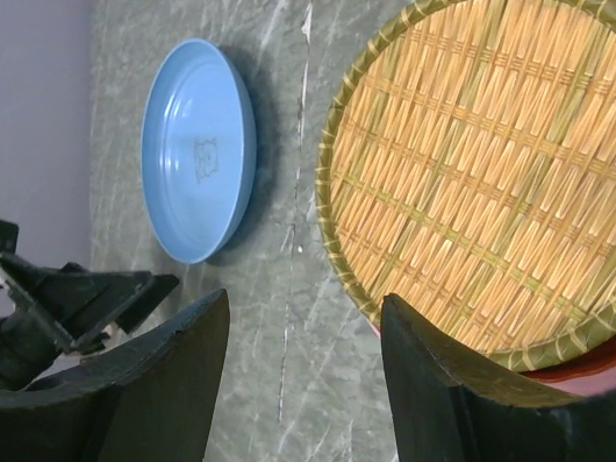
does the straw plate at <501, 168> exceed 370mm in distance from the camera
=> No
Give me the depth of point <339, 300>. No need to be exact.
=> It's 313mm away.
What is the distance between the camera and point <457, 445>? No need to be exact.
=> Point <457, 445> sits about 62mm away.
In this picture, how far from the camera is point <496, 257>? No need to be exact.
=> Point <496, 257> sits about 211mm away.
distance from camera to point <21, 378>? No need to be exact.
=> I'd estimate 399mm.
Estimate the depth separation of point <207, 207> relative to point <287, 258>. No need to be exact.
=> The gap is 79mm.
